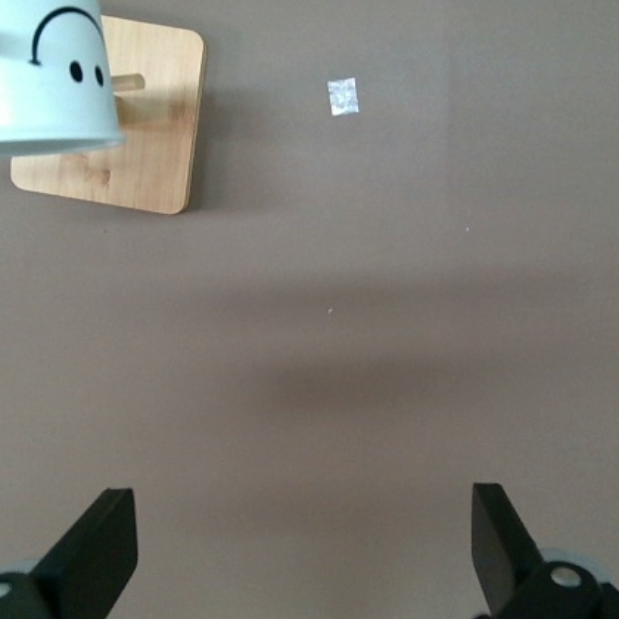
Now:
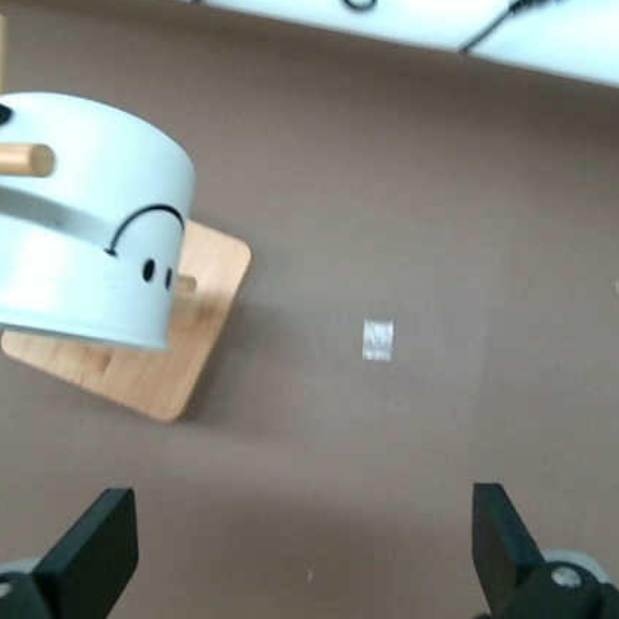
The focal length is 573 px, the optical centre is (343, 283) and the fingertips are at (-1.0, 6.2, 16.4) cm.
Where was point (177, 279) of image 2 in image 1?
[117, 77]
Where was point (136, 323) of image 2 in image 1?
[82, 120]
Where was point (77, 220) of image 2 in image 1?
out of view
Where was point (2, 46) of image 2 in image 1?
out of view
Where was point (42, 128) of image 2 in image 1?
out of view
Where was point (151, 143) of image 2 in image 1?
out of view
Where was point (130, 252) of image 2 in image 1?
[52, 59]
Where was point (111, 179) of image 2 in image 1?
out of view
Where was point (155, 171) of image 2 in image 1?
out of view
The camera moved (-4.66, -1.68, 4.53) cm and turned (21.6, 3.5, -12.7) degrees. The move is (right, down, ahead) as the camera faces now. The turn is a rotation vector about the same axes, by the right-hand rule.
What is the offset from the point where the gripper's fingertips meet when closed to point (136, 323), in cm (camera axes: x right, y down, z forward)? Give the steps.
Match in image 1: (82, 120)
Lens distortion: small
With the camera's turn undone = (82, 120) rotated by (-21.6, -3.5, 12.7) degrees = (71, 282)
Parallax in x = 71 − 136 = -65 px
Pixels from centre = 71 − 343 = -272 px
Depth = (focal length × move right − pixels from centre × move ahead) / parallax = (573 × (-4.66) − (-272) × 4.53) / (-65) = (-2670.18 − (-1232.16)) / (-65) = -1438.02 / (-65) = 22.1 cm
Right of the camera = (x − centre x) × depth / focal length = (136 − 343) × 22.1 / 573 = -8.0 cm
Down from the camera = (y − centre y) × depth / focal length = (323 − 283) × 22.1 / 573 = 1.5 cm
From the fingertips = (right, down, depth) − fingertips = (-8.0, 1.5, 22.1) − (-1.0, 6.2, 16.4) = (-7.0, -4.7, 5.7) cm
Is that point where the fingertips would close? no
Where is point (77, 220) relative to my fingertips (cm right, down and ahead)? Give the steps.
Match in image 1: out of view, so can't triangulate
Depth ≈ 20.2 cm
Right of the camera = (x − centre x) × depth / focal length = (77 − 343) × 20.2 / 573 = -9.4 cm
Down from the camera = (y − centre y) × depth / focal length = (220 − 283) × 20.2 / 573 = -2.2 cm
From the fingertips = (right, down, depth) − fingertips = (-9.4, -2.2, 20.2) − (-1.0, 6.2, 16.4) = (-8.4, -8.4, 3.8) cm
Is that point where the fingertips would close? no
